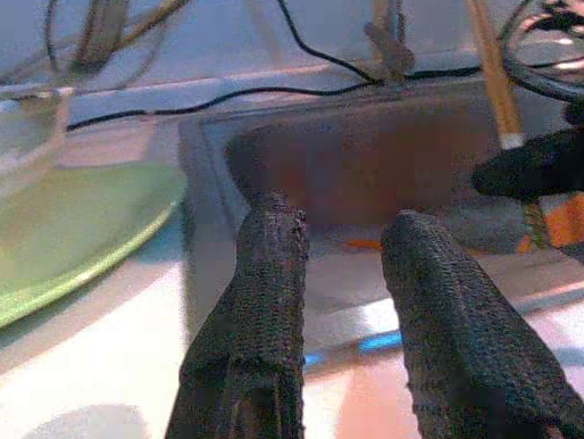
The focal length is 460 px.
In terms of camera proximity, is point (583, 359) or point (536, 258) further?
point (536, 258)

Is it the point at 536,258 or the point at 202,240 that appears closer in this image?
the point at 536,258

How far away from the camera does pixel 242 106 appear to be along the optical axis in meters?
0.547

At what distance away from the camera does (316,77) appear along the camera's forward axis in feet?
1.859

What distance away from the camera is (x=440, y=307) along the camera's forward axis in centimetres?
6.9

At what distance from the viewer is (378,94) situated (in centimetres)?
53.2

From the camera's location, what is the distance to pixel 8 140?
162 mm

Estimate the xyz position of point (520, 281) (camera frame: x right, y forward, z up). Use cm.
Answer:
(7.9, 15.7, -2.2)

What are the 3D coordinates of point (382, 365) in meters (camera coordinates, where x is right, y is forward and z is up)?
(0.026, 0.131, -0.042)

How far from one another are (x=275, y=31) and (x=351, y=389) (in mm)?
497

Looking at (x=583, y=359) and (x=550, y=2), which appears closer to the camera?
(x=583, y=359)

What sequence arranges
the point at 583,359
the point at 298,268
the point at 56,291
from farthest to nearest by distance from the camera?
the point at 56,291
the point at 583,359
the point at 298,268

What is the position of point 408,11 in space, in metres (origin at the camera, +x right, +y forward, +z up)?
(0.150, 0.580, 0.267)

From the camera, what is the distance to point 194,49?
0.530 metres

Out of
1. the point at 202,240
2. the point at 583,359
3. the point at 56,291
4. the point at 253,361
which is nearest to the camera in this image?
the point at 253,361

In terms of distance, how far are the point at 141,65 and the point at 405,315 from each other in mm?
516

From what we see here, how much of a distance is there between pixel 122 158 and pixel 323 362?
0.316 metres

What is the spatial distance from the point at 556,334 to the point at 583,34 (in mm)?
127

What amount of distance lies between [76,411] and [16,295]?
0.071m

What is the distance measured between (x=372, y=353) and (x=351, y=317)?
0.58 inches

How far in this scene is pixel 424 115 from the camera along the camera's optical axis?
53.2cm

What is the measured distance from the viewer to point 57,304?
18.0 cm

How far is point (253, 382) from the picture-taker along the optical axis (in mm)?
60
